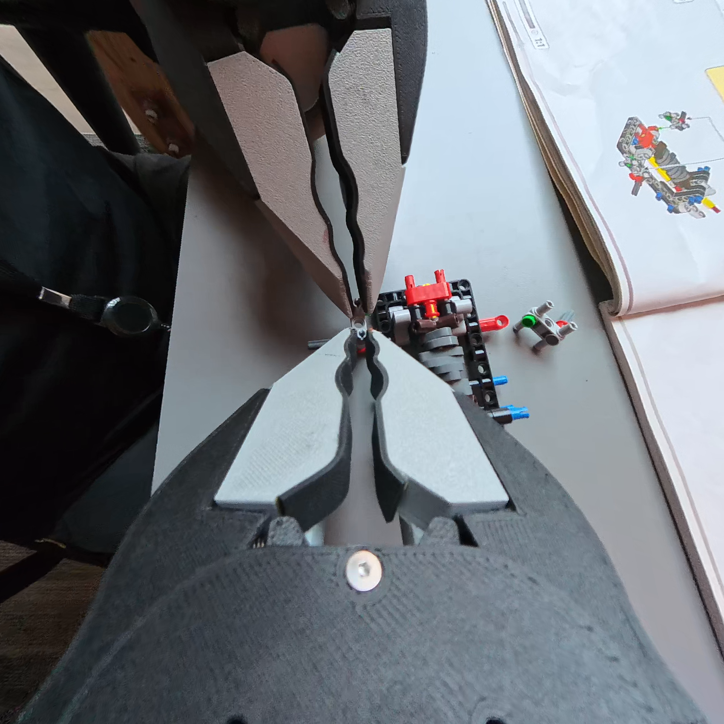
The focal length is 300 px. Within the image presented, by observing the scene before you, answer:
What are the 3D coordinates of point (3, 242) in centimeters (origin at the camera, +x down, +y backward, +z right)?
(-6.3, -16.1, -19.0)

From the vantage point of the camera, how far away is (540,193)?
19.8cm

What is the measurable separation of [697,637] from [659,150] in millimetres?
279

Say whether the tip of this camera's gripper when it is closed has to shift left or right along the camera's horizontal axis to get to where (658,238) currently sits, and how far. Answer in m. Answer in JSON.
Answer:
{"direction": "right", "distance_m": 0.174}

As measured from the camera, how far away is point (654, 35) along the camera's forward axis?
21.7cm

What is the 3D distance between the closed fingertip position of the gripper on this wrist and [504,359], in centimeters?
8.9

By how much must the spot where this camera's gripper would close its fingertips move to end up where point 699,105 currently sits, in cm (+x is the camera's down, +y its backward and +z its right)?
(-16.0, -5.3, 22.9)

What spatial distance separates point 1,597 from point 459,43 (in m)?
0.675

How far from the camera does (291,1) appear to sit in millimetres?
99

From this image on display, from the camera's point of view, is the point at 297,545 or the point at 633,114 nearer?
the point at 297,545

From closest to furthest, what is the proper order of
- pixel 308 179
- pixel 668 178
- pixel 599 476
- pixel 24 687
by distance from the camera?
pixel 308 179 → pixel 599 476 → pixel 668 178 → pixel 24 687

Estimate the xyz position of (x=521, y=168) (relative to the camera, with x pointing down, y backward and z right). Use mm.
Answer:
(-128, -200, 105)

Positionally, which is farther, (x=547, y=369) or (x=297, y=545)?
(x=547, y=369)

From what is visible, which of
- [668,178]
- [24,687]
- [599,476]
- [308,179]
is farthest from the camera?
[24,687]

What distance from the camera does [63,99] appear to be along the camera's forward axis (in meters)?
1.033

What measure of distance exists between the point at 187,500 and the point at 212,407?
11.6 centimetres

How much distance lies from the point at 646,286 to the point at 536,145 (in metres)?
0.116

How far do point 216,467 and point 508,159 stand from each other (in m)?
0.244

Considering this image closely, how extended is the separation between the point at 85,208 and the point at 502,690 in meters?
0.298

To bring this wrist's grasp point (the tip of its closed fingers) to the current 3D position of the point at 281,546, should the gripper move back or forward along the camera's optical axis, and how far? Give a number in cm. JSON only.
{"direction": "back", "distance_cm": 9.7}

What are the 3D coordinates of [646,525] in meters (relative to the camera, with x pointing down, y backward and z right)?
(0.087, -0.163, 0.152)

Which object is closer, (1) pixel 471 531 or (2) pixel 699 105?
(1) pixel 471 531

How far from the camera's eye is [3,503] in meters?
0.216

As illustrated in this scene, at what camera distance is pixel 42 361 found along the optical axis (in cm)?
18.5

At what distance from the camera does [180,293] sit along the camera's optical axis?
18.1cm

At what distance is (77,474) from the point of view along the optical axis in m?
0.241

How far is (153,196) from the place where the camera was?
0.299 metres
